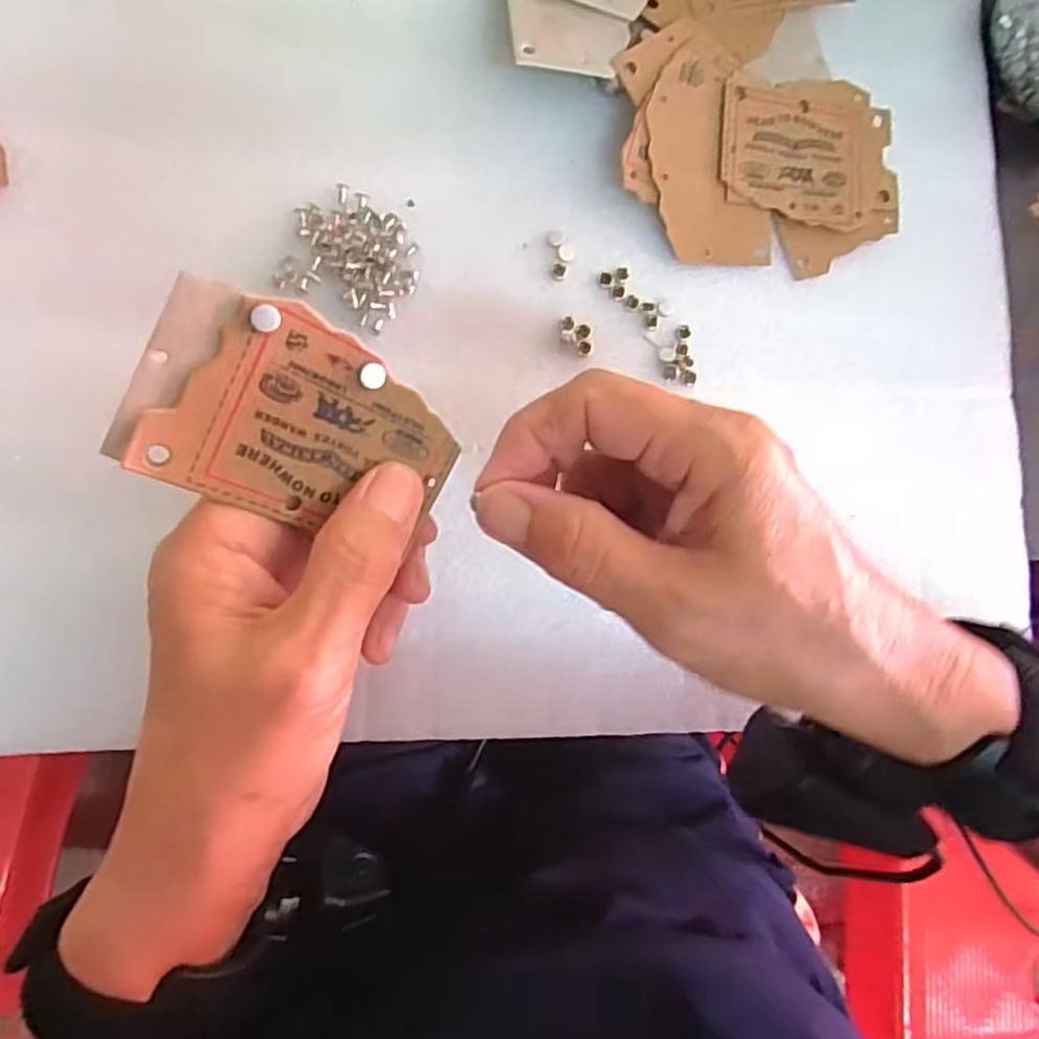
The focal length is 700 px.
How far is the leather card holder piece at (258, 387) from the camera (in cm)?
18.9
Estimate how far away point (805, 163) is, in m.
0.296
